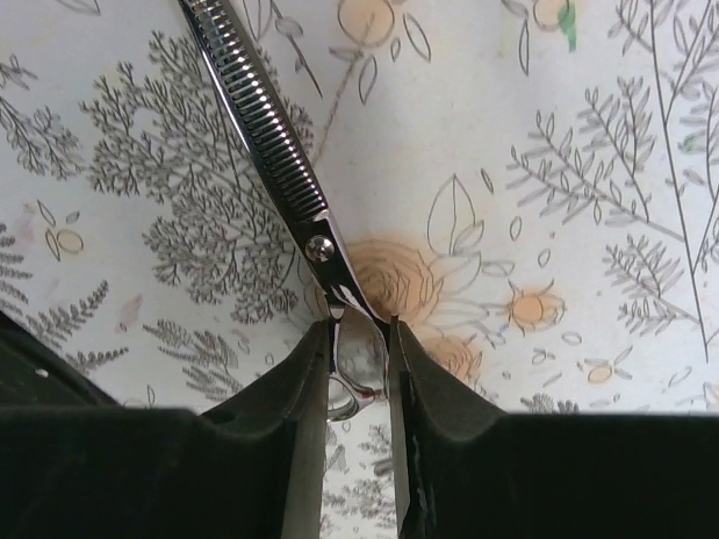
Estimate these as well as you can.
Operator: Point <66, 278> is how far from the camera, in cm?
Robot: 13.8
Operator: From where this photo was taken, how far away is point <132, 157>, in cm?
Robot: 11.8
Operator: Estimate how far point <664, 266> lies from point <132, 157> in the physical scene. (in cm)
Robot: 16.2
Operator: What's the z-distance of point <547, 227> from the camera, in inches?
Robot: 5.3
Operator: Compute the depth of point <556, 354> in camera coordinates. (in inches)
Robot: 6.5
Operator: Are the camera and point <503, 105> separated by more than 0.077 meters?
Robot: yes
